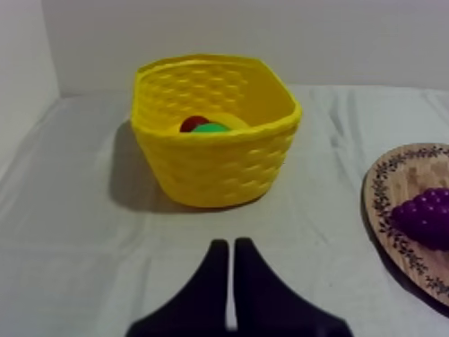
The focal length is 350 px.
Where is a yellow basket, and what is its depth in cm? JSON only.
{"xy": [215, 168], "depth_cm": 35.6}
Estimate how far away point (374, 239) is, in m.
0.349
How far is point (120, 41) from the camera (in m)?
0.629
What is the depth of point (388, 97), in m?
0.632
